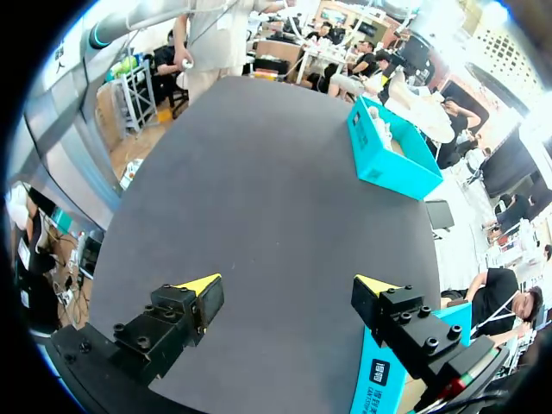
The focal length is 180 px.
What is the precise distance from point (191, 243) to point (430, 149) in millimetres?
2261

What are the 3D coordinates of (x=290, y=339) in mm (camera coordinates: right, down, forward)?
(3, 242, 284)

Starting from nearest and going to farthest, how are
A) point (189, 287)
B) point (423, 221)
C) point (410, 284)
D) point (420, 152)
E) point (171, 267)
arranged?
1. point (189, 287)
2. point (171, 267)
3. point (410, 284)
4. point (423, 221)
5. point (420, 152)

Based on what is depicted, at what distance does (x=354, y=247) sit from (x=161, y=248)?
0.433 meters

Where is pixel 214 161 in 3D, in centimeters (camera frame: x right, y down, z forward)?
(-19.6, -13.3, 43.8)

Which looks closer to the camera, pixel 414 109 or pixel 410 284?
pixel 414 109

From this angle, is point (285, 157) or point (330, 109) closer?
point (285, 157)

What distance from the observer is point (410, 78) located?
2.698 meters

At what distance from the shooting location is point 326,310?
0.326m

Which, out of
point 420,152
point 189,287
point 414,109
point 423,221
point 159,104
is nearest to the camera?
point 189,287

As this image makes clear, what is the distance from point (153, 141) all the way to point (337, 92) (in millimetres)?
2309

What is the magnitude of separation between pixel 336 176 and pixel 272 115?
0.331 metres

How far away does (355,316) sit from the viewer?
0.329m

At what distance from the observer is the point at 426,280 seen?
0.408 meters

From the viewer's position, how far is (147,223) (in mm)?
320

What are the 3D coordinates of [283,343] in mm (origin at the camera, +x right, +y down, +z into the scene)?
(-10, 248, 278)

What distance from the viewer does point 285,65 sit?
5.976 ft

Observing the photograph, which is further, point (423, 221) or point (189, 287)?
point (423, 221)

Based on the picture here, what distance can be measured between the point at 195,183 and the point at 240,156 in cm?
14.2

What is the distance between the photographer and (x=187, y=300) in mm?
67

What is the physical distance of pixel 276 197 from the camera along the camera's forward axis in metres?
0.427

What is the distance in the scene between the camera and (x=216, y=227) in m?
0.360

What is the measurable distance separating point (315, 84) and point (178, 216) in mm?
2722
